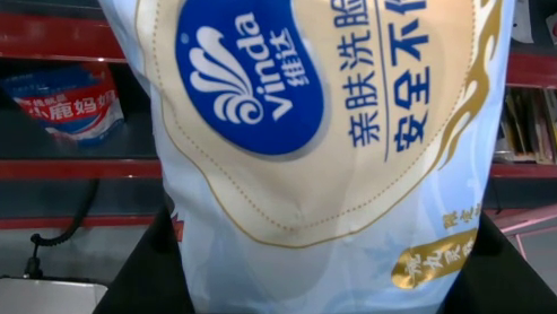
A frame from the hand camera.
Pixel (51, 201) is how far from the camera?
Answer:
101.4 cm
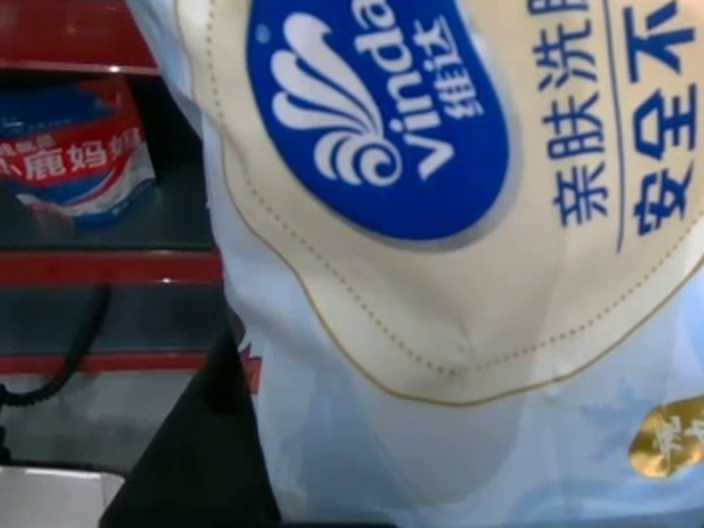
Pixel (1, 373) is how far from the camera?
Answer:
109.2 cm
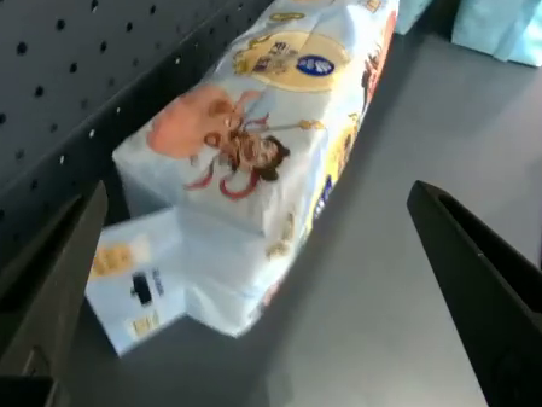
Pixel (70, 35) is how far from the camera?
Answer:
20.6 cm
